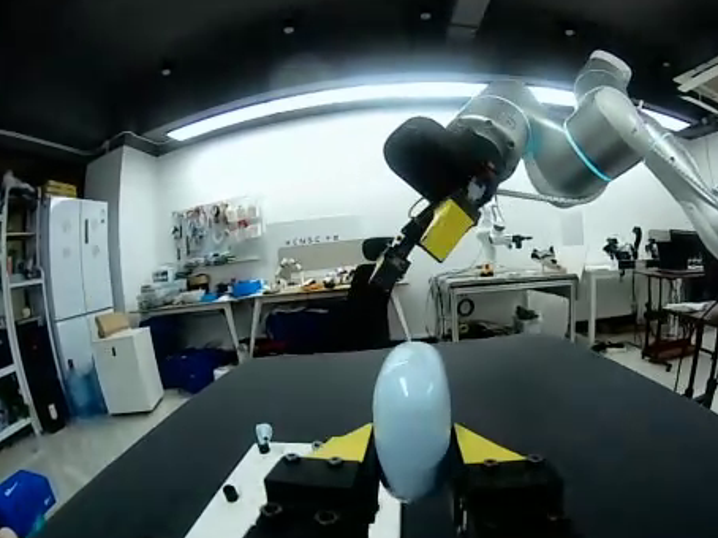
Which has more distance from the camera: pixel (672, 399) or pixel (432, 336)? Tell me briefly.
Seen from the camera, of pixel (432, 336) and pixel (672, 399) the further one is pixel (432, 336).
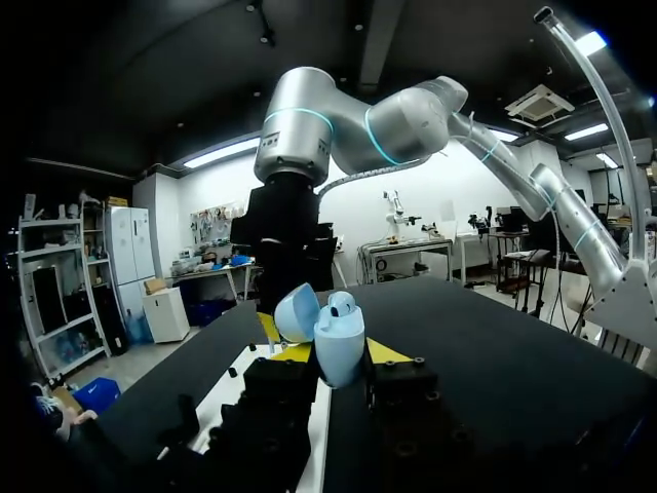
Which has more distance from the camera: pixel (307, 224) or pixel (368, 252)? Tell me briefly.
Seen from the camera, of pixel (368, 252) and pixel (307, 224) the further one is pixel (368, 252).
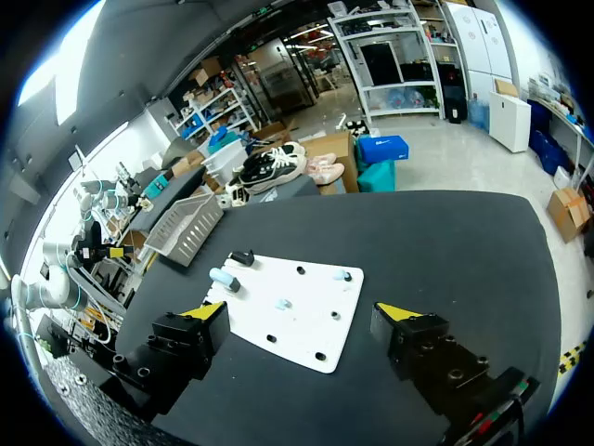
Which has more distance from the camera: pixel (206, 288) or pixel (193, 141)? Tell me briefly.
Seen from the camera, of pixel (193, 141) and pixel (206, 288) the further one is pixel (193, 141).
